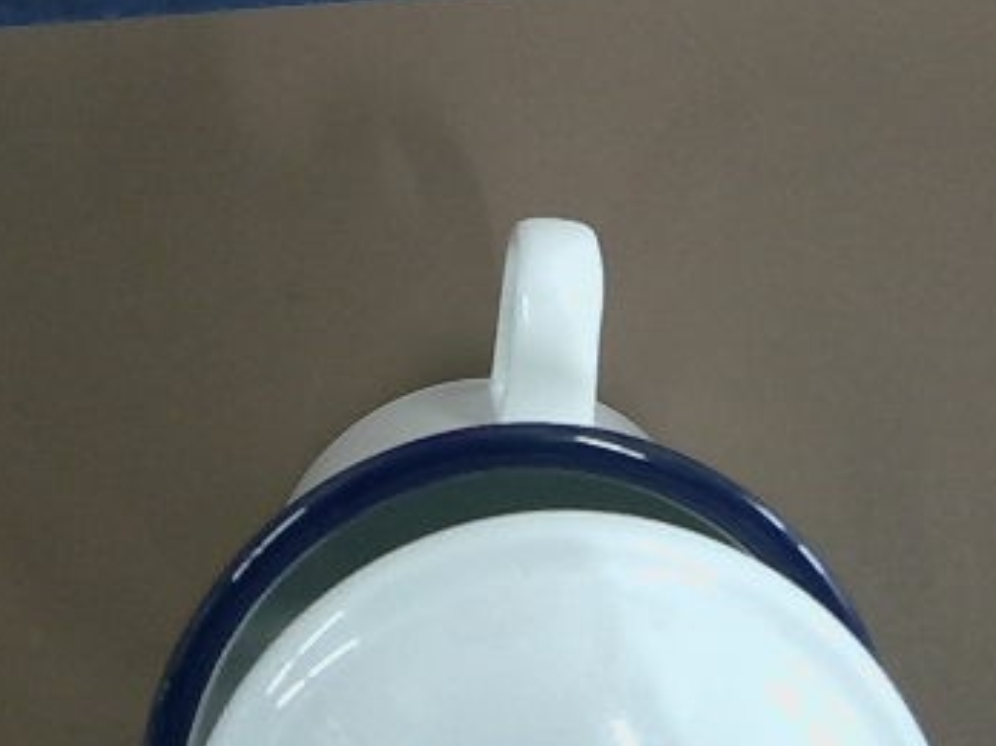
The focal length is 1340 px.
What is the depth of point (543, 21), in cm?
28.3
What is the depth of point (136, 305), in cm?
28.2
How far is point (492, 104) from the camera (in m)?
0.283
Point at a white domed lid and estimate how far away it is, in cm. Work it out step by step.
Pixel: (555, 704)
Endpoints: (228, 708), (905, 708)
Span in pixels = 905 - 228 = 677 px
Physical span: about 8.1 cm
Distance = focal length * physical span / span in pixels = 1340 * 8.1 / 677 = 16.0 cm
